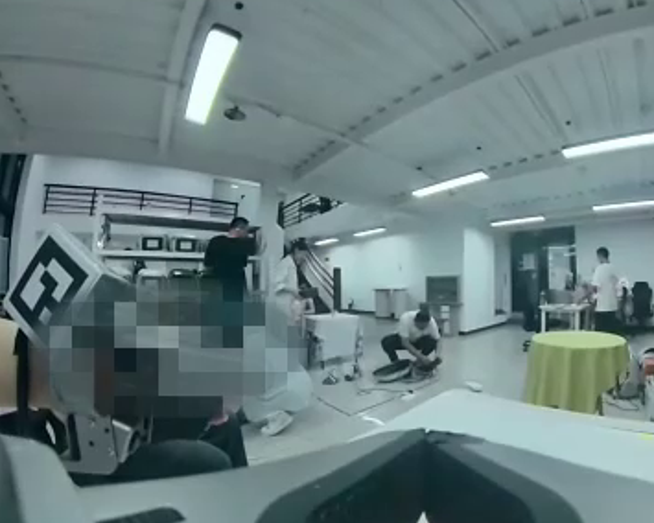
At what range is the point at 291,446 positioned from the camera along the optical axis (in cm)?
179.0

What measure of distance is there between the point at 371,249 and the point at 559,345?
5.34 meters

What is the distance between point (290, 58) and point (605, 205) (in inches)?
213.59

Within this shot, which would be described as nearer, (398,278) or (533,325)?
(533,325)

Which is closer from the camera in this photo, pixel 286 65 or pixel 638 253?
pixel 286 65

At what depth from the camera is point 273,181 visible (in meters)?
4.56

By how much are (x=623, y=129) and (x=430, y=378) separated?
3.90 meters

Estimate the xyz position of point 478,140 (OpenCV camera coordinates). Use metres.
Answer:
(1.860, -1.653, 3.136)

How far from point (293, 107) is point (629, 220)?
6553mm

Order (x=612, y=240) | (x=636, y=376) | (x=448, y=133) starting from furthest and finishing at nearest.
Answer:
1. (x=612, y=240)
2. (x=448, y=133)
3. (x=636, y=376)

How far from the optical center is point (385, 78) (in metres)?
2.37

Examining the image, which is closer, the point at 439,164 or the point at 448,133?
the point at 448,133

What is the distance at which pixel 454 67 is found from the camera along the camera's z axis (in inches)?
79.76

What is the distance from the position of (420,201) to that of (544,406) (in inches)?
191.49

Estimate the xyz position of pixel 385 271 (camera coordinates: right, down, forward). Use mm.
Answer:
(1294, 218, 6141)

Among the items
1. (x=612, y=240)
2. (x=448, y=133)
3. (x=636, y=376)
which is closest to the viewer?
(x=636, y=376)

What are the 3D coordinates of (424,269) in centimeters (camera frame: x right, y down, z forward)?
(200.7, 15.4, 554.5)

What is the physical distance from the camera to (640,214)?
3.32 meters

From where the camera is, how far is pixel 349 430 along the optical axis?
6.402ft

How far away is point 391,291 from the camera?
597.8 centimetres

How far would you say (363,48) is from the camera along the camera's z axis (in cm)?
205.5

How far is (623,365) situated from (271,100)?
12.420ft

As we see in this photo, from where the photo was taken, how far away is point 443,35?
1734 millimetres
